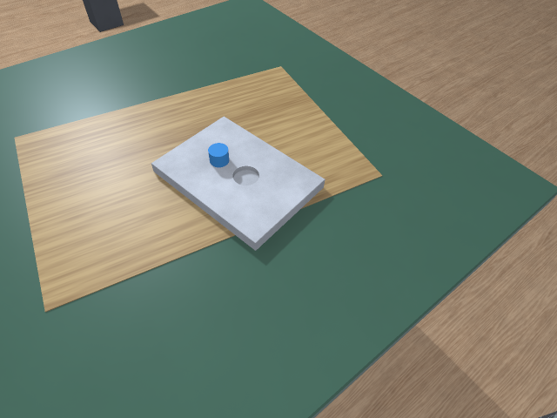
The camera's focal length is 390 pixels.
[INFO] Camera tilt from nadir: 38°
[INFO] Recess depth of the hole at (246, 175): 0.007 meters
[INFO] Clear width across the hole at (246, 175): 0.033 meters
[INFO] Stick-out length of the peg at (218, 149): 0.019 meters
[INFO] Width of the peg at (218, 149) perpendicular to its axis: 0.025 meters
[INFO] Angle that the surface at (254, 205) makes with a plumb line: 90°
